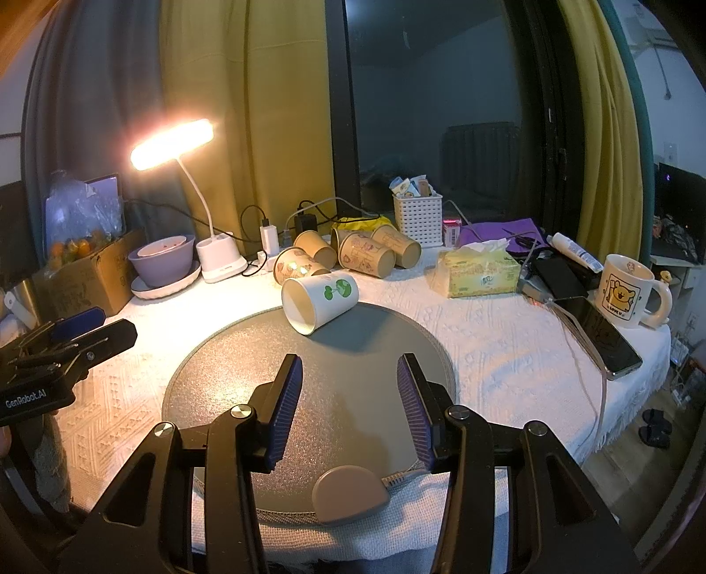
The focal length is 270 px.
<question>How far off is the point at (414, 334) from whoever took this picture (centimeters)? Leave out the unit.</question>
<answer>31.4</answer>
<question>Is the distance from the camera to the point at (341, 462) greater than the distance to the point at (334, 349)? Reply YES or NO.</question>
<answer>NO</answer>
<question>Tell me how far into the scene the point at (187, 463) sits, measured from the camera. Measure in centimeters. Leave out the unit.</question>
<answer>5.9</answer>
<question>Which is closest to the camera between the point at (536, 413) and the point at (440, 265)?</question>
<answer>point at (536, 413)</answer>
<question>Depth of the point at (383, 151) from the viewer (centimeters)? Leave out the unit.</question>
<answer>64.1</answer>
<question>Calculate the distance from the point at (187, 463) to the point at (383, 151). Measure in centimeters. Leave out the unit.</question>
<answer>72.7</answer>
